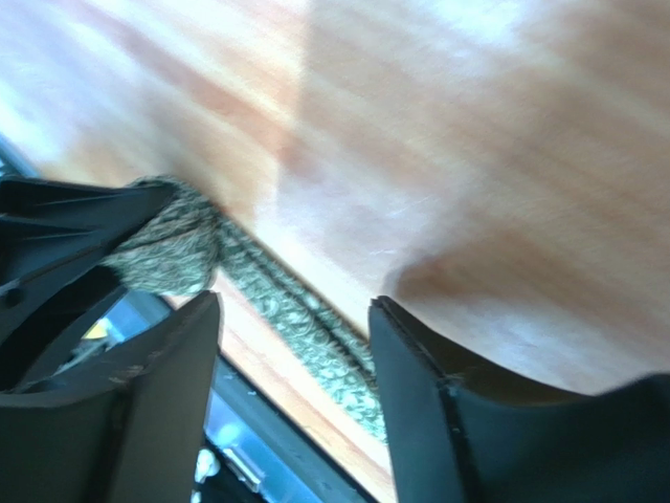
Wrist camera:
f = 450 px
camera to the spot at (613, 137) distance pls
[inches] 3.1 in
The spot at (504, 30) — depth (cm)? 8.0 cm
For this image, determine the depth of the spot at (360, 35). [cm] 9.9 cm
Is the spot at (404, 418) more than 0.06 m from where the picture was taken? yes
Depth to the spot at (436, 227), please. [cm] 12.1 cm
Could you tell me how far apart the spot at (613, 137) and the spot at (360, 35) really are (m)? 0.054 m
